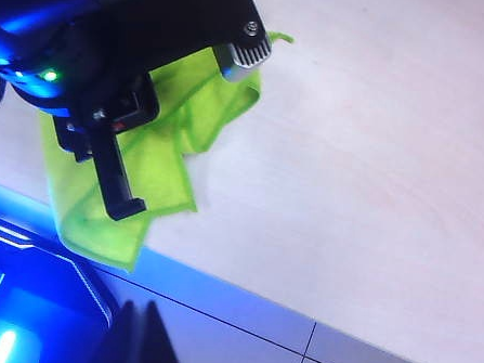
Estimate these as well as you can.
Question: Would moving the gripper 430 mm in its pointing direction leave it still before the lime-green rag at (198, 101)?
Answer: no

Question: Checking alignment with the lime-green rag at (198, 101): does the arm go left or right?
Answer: right

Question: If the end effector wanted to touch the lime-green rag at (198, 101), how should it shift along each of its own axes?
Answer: right by 14 mm / down by 92 mm / forward by 240 mm

